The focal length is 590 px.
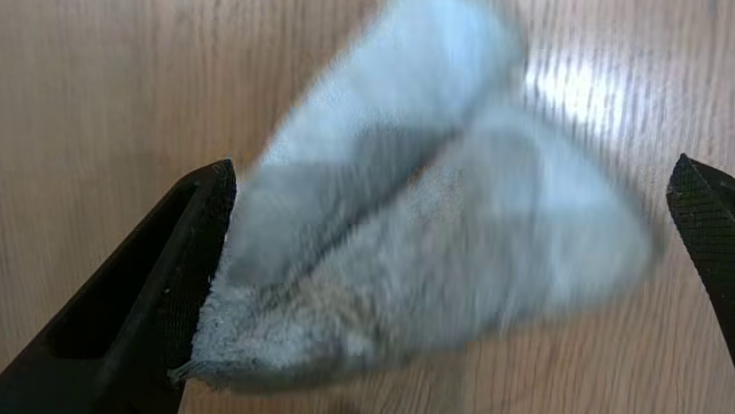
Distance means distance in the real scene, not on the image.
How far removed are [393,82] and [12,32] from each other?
11.69 inches

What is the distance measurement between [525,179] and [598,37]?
0.113 metres

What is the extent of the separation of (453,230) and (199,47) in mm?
233

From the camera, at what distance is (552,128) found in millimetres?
422

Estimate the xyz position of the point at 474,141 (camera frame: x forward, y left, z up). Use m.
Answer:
(0.433, -0.078, 0.050)

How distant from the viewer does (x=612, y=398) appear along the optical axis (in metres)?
0.457

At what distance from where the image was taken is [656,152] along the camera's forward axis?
41.6 centimetres

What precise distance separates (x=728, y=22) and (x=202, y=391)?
49.6 centimetres

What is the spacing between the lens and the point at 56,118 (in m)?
0.473

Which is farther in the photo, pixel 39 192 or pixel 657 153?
pixel 39 192

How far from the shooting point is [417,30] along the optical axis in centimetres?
41.7

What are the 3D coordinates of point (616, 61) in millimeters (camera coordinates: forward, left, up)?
(407, -177, 105)

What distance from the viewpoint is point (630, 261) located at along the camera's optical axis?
1.421ft

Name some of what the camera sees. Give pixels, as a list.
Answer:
- cloth [406,239]

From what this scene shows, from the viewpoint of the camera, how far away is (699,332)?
0.437m

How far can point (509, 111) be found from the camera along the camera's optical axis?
426 mm
